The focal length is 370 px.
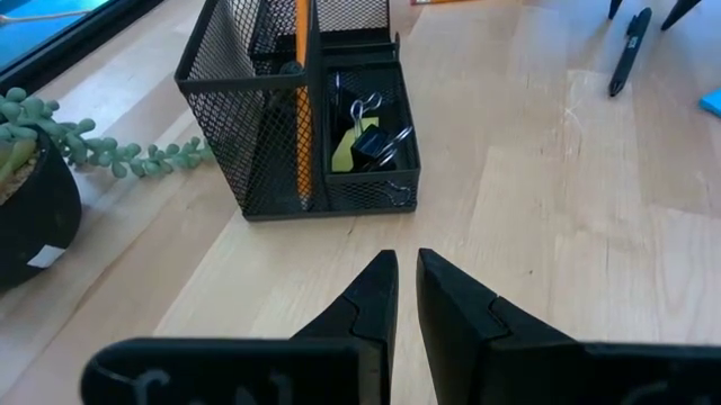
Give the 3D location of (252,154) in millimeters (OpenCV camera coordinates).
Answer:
(-57, -27, 188)

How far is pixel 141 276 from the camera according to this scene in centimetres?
20.4

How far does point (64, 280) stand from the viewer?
20.3cm

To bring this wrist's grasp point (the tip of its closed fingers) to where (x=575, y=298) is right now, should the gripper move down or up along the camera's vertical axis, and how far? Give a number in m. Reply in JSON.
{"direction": "down", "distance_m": 0.028}

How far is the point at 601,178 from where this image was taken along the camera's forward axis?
0.232m

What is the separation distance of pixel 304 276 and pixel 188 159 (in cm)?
12.3

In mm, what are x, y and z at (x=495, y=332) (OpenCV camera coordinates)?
(22, 21, 61)

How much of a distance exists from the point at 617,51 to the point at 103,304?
426 millimetres

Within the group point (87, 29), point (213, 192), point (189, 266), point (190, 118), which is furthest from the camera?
point (87, 29)

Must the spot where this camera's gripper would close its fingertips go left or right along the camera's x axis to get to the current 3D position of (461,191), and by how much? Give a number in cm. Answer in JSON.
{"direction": "right", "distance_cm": 5.1}

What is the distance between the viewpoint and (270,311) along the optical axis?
0.189 m

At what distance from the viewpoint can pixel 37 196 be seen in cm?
18.2

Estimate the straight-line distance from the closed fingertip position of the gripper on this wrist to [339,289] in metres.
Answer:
0.091

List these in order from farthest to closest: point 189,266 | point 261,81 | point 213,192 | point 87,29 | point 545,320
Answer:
1. point 87,29
2. point 213,192
3. point 189,266
4. point 545,320
5. point 261,81

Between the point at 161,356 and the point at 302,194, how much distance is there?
178mm

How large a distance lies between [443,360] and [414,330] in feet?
0.344

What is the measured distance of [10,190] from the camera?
0.169 metres

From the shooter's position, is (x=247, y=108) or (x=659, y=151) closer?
(x=247, y=108)

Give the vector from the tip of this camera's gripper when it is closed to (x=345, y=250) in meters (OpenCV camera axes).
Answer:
(-0.021, 0.006, 0.099)

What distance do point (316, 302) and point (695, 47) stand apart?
383 millimetres

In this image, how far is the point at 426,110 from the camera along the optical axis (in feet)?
0.914

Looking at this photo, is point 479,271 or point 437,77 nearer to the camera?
point 479,271

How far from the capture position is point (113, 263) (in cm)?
20.9

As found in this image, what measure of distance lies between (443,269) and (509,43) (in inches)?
12.22

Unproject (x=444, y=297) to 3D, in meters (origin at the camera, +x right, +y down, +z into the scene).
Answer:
(0.017, 0.019, 0.077)

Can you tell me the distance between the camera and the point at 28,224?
0.180 m

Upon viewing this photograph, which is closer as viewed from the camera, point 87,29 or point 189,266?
point 189,266
